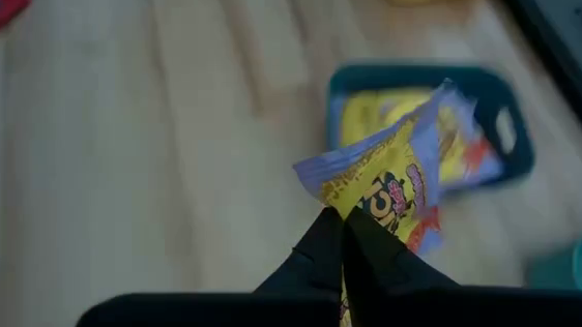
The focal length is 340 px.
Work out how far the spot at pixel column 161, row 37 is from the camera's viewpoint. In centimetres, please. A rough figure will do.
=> 33
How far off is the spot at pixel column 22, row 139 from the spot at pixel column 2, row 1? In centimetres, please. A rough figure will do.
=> 15
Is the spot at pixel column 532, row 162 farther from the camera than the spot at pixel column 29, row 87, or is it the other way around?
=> spot at pixel column 29, row 87
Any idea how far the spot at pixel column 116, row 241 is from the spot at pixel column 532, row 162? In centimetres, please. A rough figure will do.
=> 32
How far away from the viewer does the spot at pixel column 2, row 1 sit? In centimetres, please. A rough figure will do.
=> 33
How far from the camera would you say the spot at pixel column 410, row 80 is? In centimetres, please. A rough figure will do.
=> 27
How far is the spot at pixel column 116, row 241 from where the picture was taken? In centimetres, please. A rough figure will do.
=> 26
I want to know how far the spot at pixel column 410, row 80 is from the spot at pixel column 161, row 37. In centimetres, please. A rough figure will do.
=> 24
